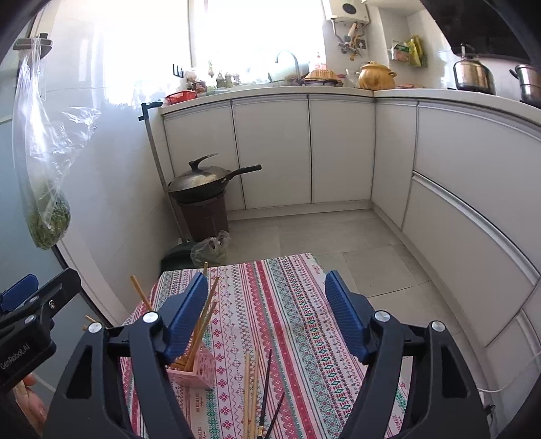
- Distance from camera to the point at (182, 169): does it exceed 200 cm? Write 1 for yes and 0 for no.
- 0
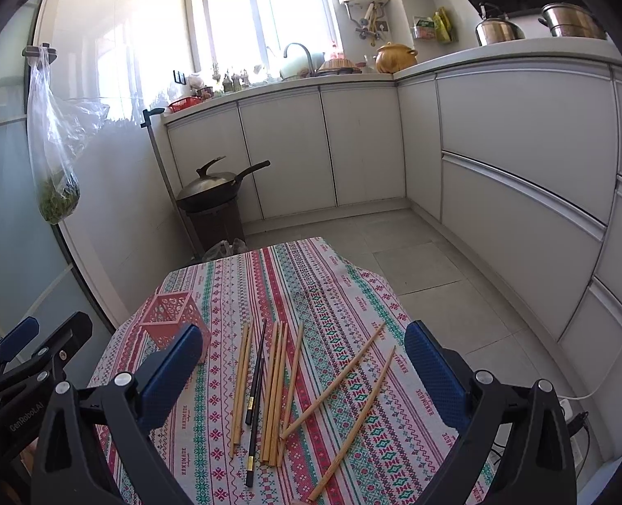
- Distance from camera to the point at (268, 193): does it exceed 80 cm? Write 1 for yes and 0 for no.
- 1
